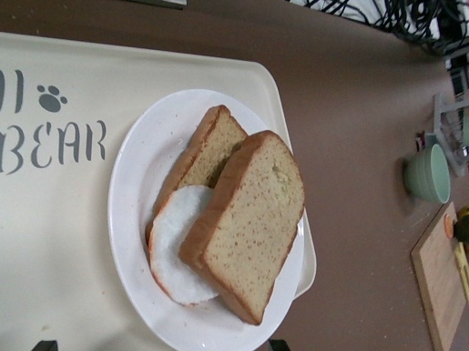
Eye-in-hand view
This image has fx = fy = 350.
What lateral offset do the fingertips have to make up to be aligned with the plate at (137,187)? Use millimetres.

Close to 26 mm left.

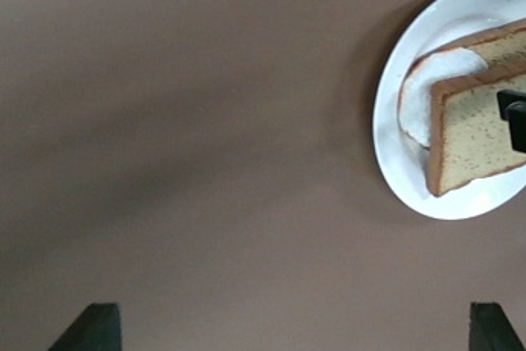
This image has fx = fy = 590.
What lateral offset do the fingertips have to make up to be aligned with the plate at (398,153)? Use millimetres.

Close to 66 mm right.

